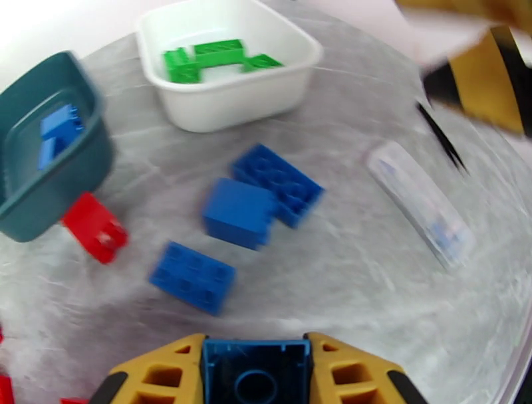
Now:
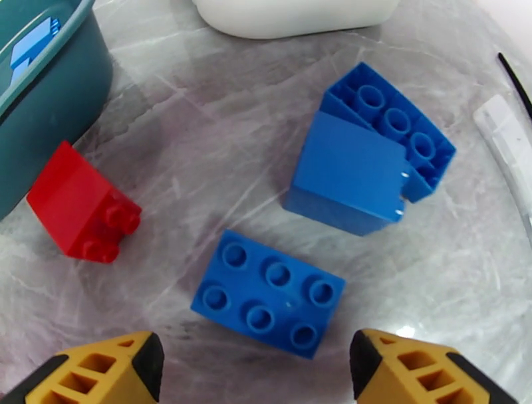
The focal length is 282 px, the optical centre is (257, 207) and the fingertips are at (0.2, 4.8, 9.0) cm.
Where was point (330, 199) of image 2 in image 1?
[221, 221]
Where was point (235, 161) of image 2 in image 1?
[182, 209]
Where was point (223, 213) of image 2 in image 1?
[174, 238]
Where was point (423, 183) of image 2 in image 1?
[291, 213]
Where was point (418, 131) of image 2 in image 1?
[293, 182]
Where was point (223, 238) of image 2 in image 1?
[169, 246]
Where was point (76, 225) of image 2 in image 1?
[92, 235]
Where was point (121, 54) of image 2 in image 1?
[118, 140]
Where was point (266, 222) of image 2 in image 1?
[198, 243]
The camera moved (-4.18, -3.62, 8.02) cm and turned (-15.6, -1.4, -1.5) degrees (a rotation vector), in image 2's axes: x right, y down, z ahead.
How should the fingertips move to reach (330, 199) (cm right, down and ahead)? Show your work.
Match in image 1: (221, 221)
Lens distortion: small
Without the rotation = (221, 221) rotated by (15.6, 1.4, 1.5) degrees = (228, 142)
Parallax in x = 228 - 330 = -102 px
Pixels from centre = 228 - 257 = -29 px
Depth = (focal length * move right - pixels from centre * move ahead) / parallax = (282 * (-4.18) - (-29) * 8.02) / (-102) = (-1178.76 - (-232.58)) / (-102) = -946.18 / (-102) = 9.3 cm
Right of the camera = (x - centre x) * depth / focal length = (330 - 257) * 9.3 / 282 = 2.4 cm
Down from the camera = (y - centre y) * depth / focal length = (199 - 207) * 9.3 / 282 = -0.3 cm
Offset = (right, down, depth) - fingertips = (2.4, -0.3, 9.3) - (0.2, 4.8, 9.0) = (2.2, -5.1, 0.3) cm
Is that point where the fingertips would close? no
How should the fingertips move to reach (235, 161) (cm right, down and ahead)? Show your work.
Match in image 1: (182, 209)
Lens distortion: small
Without the rotation = (182, 209) rotated by (15.6, 1.4, 1.5) degrees = (188, 129)
Parallax in x = 188 - 235 = -47 px
Pixels from centre = 188 - 257 = -69 px
Depth = (focal length * move right - pixels from centre * move ahead) / parallax = (282 * (-4.18) - (-69) * 8.02) / (-47) = (-1178.76 - (-553.38)) / (-47) = -625.38 / (-47) = 13.3 cm
Right of the camera = (x - centre x) * depth / focal length = (235 - 257) * 13.3 / 282 = -1.0 cm
Down from the camera = (y - centre y) * depth / focal length = (161 - 207) * 13.3 / 282 = -2.2 cm
Offset = (right, down, depth) - fingertips = (-1.0, -2.2, 13.3) - (0.2, 4.8, 9.0) = (-1.2, -7.0, 4.3) cm
Is that point where the fingertips would close? no
